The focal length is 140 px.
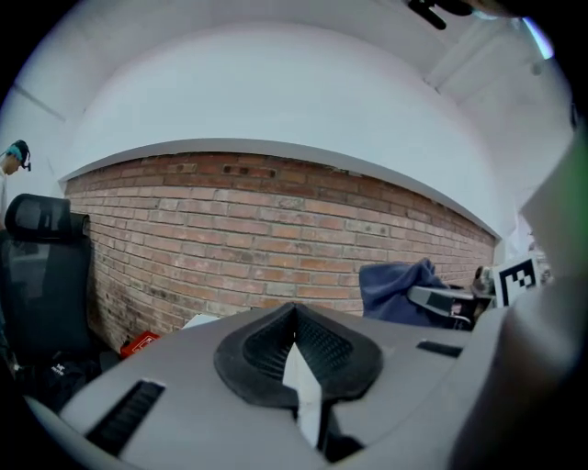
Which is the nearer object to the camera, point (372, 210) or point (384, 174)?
point (384, 174)

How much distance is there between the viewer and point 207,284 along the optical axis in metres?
0.50

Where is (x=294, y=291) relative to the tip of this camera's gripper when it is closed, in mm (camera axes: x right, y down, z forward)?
(-6, 175, 424)

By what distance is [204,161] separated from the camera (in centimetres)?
51.6

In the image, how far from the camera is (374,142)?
1.470ft

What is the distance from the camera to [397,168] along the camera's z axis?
1.499 feet

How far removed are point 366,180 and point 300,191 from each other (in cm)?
32.2

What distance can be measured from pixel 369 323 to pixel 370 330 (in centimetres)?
1.0

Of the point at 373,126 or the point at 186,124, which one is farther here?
the point at 373,126

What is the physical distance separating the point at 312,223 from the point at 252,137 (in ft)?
1.27

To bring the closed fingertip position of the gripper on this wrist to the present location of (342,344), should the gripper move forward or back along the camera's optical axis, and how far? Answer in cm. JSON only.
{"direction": "back", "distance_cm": 5.1}

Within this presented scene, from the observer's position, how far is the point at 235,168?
20.85 inches

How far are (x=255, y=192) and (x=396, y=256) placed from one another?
2.363 ft

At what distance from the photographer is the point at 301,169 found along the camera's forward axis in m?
0.56

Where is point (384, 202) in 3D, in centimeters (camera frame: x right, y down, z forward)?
(43.8, -15.8, 59.3)

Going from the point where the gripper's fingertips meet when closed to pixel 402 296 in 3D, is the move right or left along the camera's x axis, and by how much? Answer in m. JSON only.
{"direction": "right", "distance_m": 0.176}

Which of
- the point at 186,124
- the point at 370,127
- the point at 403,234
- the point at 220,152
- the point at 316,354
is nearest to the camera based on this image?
the point at 316,354

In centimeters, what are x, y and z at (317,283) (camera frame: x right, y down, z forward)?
(9.6, 19.8, 54.5)

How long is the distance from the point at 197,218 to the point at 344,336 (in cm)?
62.8

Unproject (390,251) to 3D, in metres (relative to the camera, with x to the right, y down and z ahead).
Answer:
(0.463, 0.083, 0.589)

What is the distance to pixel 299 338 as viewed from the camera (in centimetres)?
9.6

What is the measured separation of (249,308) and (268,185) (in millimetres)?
509

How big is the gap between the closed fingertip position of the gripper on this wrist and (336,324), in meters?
0.04

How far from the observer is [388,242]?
1.932 ft

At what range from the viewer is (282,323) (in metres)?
0.09

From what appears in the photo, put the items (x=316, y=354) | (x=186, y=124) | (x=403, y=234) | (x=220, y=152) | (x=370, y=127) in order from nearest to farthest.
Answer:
(x=316, y=354), (x=186, y=124), (x=370, y=127), (x=220, y=152), (x=403, y=234)
